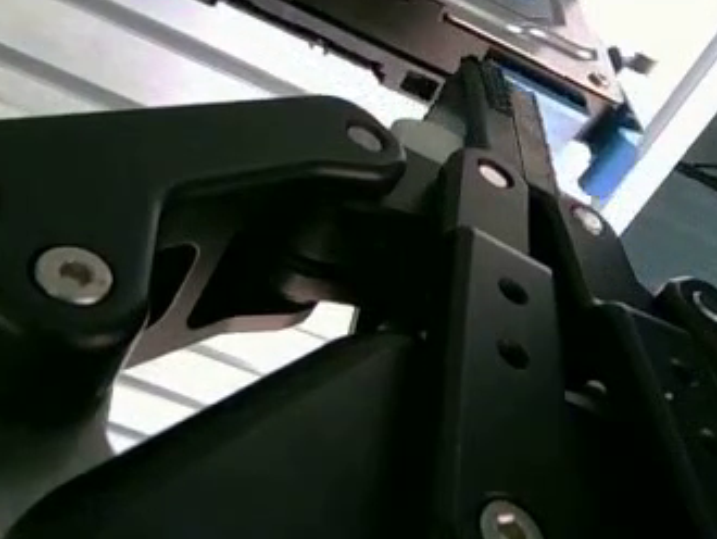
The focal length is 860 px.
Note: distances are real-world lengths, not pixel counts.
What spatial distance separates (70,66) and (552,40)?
0.241 metres

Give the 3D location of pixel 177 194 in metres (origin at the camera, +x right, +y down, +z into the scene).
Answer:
(-0.019, -0.008, 0.091)

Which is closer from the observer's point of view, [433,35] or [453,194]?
[453,194]

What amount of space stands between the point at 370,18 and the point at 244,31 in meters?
0.180

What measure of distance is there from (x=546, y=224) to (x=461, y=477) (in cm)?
5.9

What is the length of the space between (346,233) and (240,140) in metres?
0.019

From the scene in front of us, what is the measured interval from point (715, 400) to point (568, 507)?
2.8cm

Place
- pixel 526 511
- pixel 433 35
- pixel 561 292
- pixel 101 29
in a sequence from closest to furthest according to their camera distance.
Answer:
pixel 526 511, pixel 561 292, pixel 433 35, pixel 101 29

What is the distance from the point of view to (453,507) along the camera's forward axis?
6.6 cm

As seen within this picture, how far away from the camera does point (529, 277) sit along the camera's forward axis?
0.097 m

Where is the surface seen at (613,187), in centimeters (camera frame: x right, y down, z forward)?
(5.7, -1.8, 18.8)

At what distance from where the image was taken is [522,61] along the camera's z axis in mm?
181

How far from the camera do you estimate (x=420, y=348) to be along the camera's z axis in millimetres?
91

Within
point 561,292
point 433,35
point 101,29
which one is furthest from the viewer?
point 101,29

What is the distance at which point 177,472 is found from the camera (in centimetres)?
6.8

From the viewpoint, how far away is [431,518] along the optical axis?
6.6 cm

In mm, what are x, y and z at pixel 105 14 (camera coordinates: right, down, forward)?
(-102, -103, 347)

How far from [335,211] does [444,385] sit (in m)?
0.037

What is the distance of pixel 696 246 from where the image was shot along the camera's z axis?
141.5 centimetres

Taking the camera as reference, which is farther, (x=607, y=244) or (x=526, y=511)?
(x=607, y=244)

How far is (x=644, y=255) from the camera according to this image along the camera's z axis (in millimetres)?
1430

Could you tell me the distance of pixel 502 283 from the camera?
0.095m

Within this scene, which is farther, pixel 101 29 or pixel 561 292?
pixel 101 29
